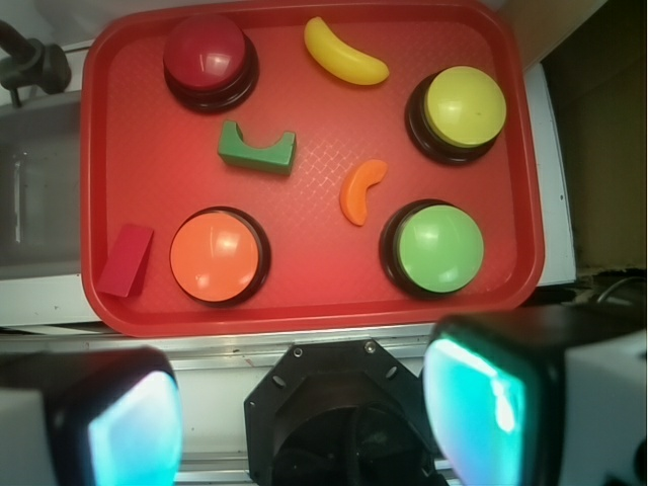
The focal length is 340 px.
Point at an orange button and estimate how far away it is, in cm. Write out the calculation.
Location: (217, 256)
Edge pixels: (185, 290), (243, 223)
Size in pixels = √((243 - 185)² + (290 - 223)²) = 89 px
Real size ≈ 7.0 cm
Depth = focal length × real size / size in pixels = 340 × 7.0 / 89 = 26.7 cm
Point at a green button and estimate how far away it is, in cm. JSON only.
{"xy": [438, 247], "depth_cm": 26.1}
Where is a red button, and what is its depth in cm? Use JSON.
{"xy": [209, 56], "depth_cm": 27.1}
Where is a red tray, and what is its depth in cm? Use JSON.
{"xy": [132, 304], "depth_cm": 29.2}
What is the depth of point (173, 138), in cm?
30.1
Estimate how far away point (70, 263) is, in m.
0.301
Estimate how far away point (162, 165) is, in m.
0.299
